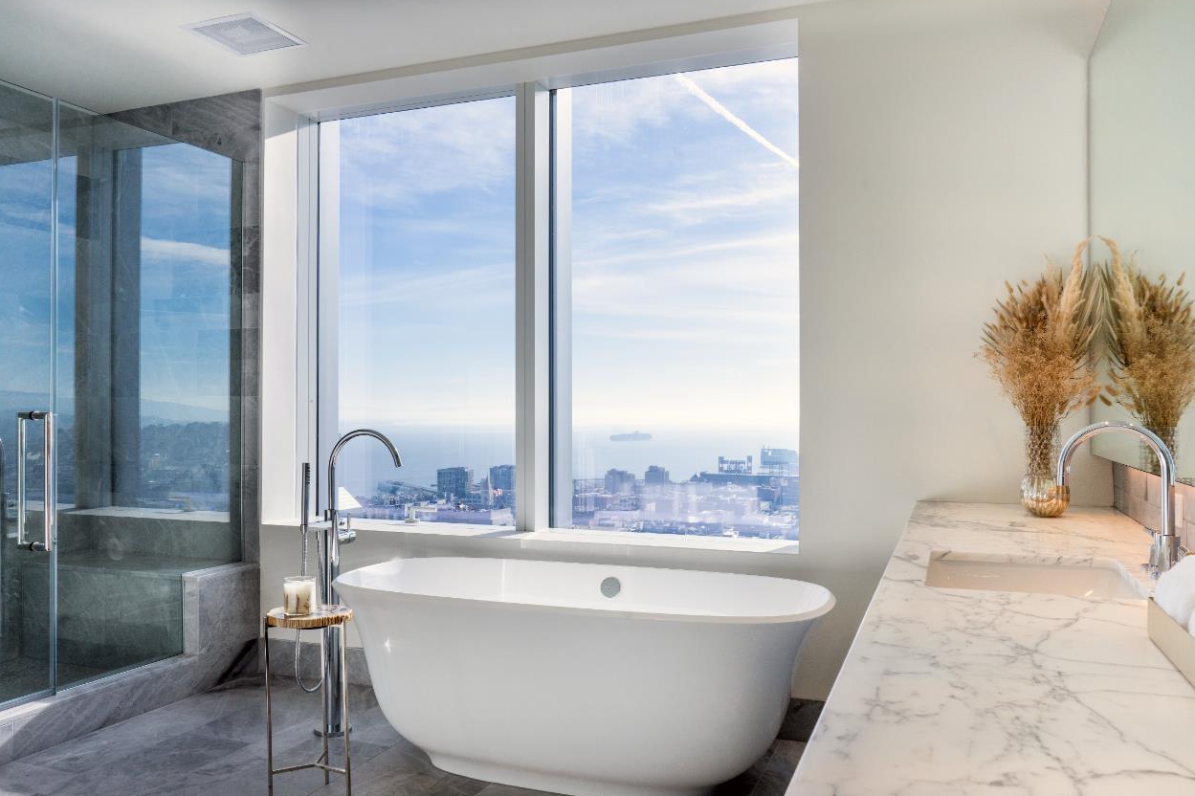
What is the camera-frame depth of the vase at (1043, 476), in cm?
276.3
